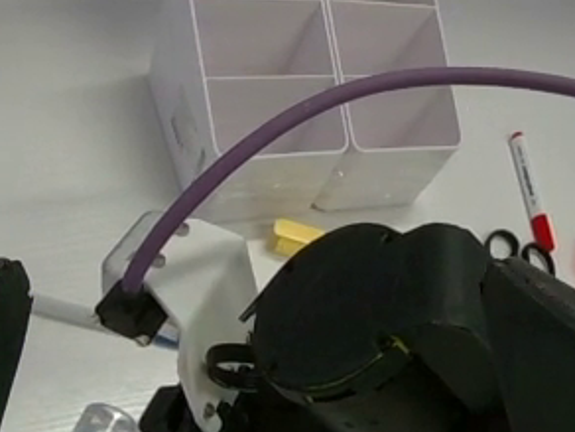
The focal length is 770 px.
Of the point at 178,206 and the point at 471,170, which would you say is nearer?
the point at 178,206

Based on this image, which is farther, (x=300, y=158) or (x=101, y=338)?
(x=300, y=158)

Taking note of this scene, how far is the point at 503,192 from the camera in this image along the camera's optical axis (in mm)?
634

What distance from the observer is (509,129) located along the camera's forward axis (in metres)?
0.688

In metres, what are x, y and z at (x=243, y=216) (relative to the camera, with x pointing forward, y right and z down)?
(0.522, -0.030, 0.000)

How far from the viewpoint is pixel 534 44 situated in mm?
786

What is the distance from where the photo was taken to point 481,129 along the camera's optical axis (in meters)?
0.675

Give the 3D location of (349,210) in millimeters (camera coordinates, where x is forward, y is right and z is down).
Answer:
(567, 45, -5)

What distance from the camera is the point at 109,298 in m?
0.280

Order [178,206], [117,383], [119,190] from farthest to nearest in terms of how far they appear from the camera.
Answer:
[119,190], [117,383], [178,206]

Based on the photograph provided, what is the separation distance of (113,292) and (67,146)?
0.262 metres

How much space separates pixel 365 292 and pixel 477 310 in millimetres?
31

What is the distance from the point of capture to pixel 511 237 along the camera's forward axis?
1.975ft

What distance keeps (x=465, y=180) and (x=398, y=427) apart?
1.421 ft

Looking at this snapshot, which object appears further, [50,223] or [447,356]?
[50,223]

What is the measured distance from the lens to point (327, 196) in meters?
0.542

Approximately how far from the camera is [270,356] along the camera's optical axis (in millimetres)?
223

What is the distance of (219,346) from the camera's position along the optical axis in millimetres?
282

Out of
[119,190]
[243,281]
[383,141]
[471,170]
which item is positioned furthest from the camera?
[471,170]

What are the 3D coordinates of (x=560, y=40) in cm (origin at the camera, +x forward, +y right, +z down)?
(80.6, 28.8, -18.5)

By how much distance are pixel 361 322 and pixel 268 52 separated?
14.17 inches

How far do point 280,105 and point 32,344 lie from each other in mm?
215

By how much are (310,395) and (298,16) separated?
36.1 centimetres
